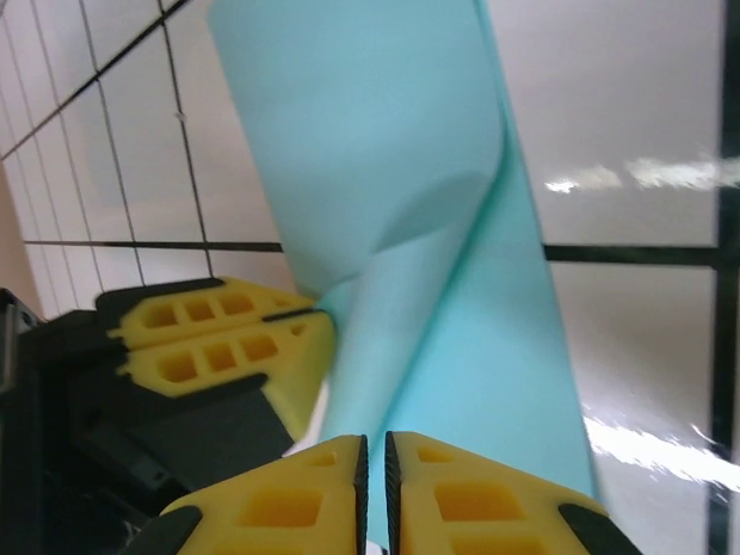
Give the depth of point (136, 421) relative to the camera. Use a full sentence.
=> The depth of point (136, 421) is 113 mm.
Give the depth of point (417, 347) relative to the camera. Use a full sentence.
=> The depth of point (417, 347) is 136 mm.
Give the depth of point (733, 271) relative to the camera. Use a full sentence.
=> The depth of point (733, 271) is 81 mm.
Give the depth of point (476, 382) relative to the camera. Use a full sentence.
=> The depth of point (476, 382) is 126 mm.
